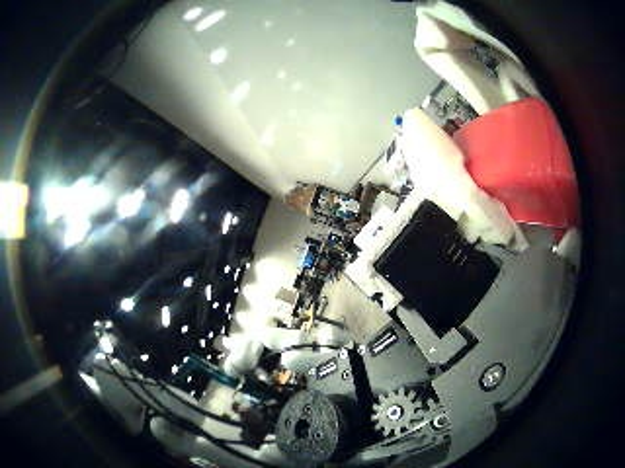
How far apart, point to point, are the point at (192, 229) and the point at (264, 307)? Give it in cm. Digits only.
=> 459.4
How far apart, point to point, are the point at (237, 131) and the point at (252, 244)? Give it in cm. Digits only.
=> 574.4
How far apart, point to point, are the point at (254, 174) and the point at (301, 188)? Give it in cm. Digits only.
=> 176.1
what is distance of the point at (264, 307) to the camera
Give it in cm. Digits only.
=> 601.3
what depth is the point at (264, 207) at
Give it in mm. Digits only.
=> 6799
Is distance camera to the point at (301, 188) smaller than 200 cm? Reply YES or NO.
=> NO
